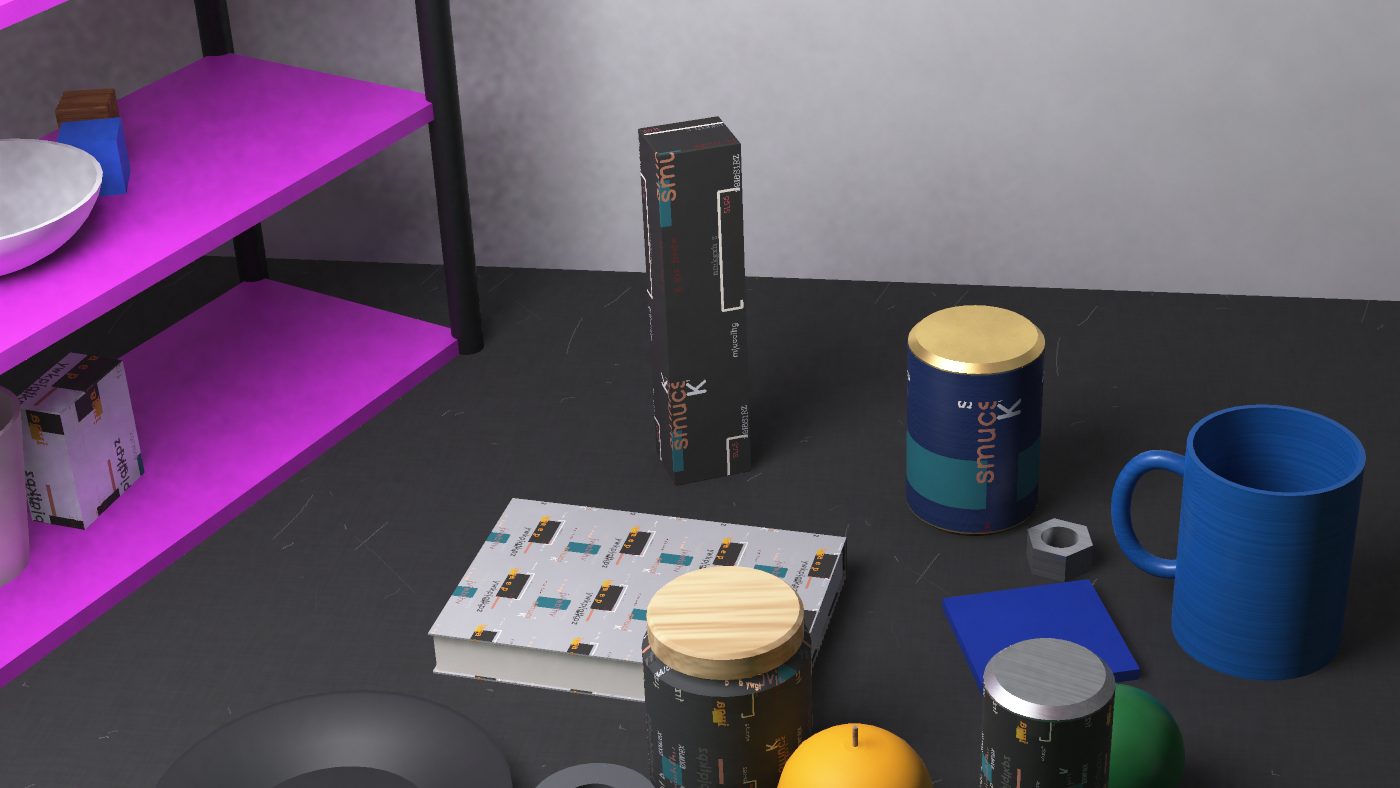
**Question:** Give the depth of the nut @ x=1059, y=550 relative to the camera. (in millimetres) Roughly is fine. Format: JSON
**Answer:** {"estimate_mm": 1162}

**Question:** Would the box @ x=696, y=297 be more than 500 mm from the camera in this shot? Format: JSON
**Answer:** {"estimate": true}

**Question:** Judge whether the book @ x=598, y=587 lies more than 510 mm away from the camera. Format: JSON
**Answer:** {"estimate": true}

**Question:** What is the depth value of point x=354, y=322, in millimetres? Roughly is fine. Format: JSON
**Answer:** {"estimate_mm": 1431}

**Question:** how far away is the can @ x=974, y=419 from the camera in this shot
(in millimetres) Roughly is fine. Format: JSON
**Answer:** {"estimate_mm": 1165}

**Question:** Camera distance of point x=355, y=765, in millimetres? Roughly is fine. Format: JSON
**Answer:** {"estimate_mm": 1050}

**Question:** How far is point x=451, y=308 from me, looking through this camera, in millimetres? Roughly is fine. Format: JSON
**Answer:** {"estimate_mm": 1396}

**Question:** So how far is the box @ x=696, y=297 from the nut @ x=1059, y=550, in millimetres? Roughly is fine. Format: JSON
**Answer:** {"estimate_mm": 242}

